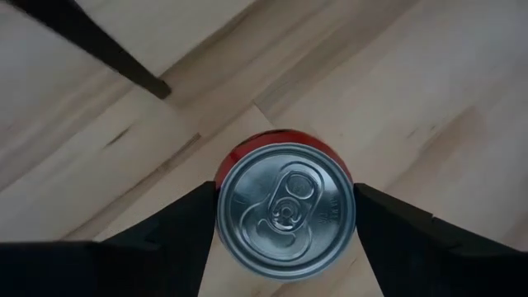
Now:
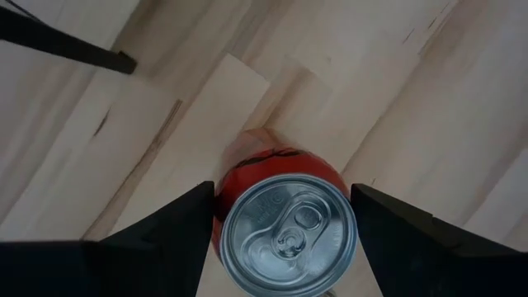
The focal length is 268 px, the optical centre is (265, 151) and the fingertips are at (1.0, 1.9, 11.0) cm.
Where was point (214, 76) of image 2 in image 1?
[236, 121]
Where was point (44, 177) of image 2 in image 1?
[43, 172]
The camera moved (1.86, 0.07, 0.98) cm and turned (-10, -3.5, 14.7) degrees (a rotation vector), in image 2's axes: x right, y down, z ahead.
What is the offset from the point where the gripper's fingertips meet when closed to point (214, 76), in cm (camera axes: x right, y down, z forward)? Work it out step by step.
Same point in image 1: (236, 121)
Lens distortion: small
Corrected for the turn = (236, 121) rotated by (10, 3.5, -14.7) degrees = (239, 80)
Parallax in x = 239 − 214 = 25 px
Pixels from centre = 239 − 265 = -26 px
Depth = (focal length × move right − pixels from centre × move ahead) ÷ parallax = (268 × 1.86 − (-26) × 0.98) ÷ 25 = (498.48 − (-25.48)) ÷ 25 = 523.96 ÷ 25 = 21.0 cm
Right of the camera = (x − centre x) × depth ÷ focal length = (214 − 265) × 21.0 ÷ 268 = -4.0 cm
Down from the camera = (y − centre y) × depth ÷ focal length = (76 − 151) × 21.0 ÷ 268 = -5.9 cm
Offset = (right, down, depth) − fingertips = (-4.0, -5.9, 21.0) − (1.0, 1.9, 11.0) = (-5.0, -7.8, 10.0) cm
Between the fingers? no
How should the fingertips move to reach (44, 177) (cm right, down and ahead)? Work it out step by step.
Same point in image 1: (43, 172)
Lens distortion: small
Corrected for the turn = (43, 172) rotated by (10, 3.5, -14.7) degrees = (78, 176)
Parallax in x = 78 − 44 = 34 px
Pixels from centre = 78 − 265 = -187 px
Depth = (focal length × move right − pixels from centre × move ahead) ÷ parallax = (268 × 1.86 − (-187) × 0.98) ÷ 34 = (498.48 − (-183.26)) ÷ 34 = 681.74 ÷ 34 = 20.1 cm
Right of the camera ≈ -16.8 cm
Down from the camera ≈ 2.0 cm
Offset = (right, down, depth) − fingertips = (-16.8, 2.0, 20.1) − (1.0, 1.9, 11.0) = (-17.8, 0.1, 9.1) cm
Between the fingers? no
